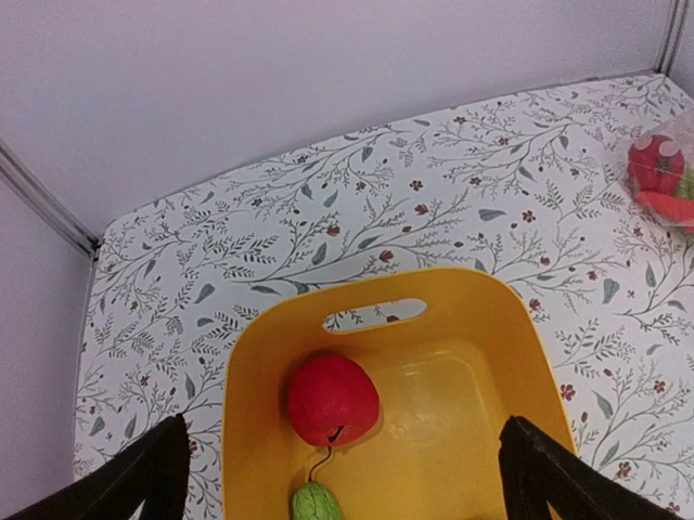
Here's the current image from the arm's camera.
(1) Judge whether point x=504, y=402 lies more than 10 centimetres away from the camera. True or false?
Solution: true
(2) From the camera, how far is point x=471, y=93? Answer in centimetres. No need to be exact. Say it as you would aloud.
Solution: fifty-three centimetres
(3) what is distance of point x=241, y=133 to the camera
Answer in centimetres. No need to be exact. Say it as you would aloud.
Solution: fifty-one centimetres
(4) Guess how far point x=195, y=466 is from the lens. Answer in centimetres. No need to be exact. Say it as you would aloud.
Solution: thirty-one centimetres
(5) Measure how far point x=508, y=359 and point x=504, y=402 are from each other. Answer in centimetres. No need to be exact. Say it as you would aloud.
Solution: five centimetres
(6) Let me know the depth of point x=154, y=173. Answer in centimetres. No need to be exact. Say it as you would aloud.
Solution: fifty-two centimetres
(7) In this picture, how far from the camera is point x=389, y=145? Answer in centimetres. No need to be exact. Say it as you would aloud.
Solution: fifty centimetres
